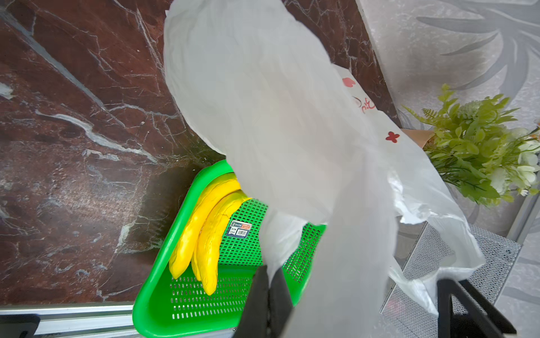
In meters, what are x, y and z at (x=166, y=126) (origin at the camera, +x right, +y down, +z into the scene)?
(-0.153, -0.058, 0.282)

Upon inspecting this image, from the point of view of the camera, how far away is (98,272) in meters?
0.29

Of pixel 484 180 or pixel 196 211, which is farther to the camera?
pixel 484 180

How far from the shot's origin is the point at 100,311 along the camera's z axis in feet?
0.99

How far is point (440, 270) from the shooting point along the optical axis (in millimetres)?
218

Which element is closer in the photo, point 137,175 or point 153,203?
point 137,175

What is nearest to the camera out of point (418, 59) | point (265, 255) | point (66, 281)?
point (265, 255)

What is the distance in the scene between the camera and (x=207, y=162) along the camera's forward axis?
33.2cm

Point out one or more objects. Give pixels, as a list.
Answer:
- plastic bag [277,117]

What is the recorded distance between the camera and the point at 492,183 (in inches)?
12.62

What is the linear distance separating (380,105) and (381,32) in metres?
0.20

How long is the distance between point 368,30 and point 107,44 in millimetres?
554

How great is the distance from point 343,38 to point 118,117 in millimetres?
464

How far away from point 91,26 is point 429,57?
2.244 feet

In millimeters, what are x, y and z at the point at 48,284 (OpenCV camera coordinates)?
(-300, 147, 256)

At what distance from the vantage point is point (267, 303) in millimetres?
71

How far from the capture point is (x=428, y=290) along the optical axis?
22.0cm

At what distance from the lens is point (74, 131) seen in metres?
0.23
